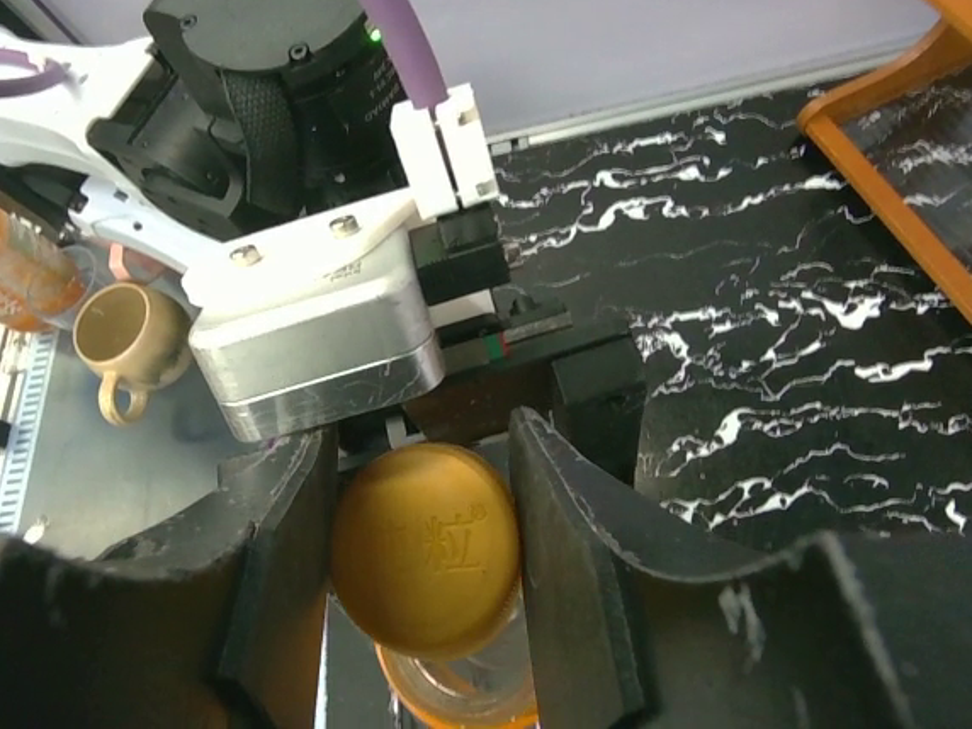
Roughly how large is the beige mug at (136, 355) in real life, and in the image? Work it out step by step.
Real size ≈ 10.9 cm
Edges: (84, 304), (165, 384)
Size in pixels = √((165 − 84)² + (384 − 304)²) = 114 px
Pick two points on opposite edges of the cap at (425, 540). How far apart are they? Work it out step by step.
Real size ≈ 3.8 cm
Edges: (425, 444), (425, 658)
Size in pixels = 658 − 444 = 214 px
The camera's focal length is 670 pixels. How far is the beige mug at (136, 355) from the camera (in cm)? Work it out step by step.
Depth = focal length × real size / size in pixels = 670 × 10.9 / 114 = 64.1 cm
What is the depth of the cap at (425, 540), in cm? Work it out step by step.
Depth = focal length × real size / size in pixels = 670 × 3.8 / 214 = 11.9 cm
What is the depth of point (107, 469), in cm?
66.7
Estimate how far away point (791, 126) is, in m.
0.61
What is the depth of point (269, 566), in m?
0.07
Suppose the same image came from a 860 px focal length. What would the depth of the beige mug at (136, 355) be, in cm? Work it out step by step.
Depth = focal length × real size / size in pixels = 860 × 10.9 / 114 = 82.2 cm
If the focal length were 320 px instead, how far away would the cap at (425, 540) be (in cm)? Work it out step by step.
Depth = focal length × real size / size in pixels = 320 × 3.8 / 214 = 5.7 cm
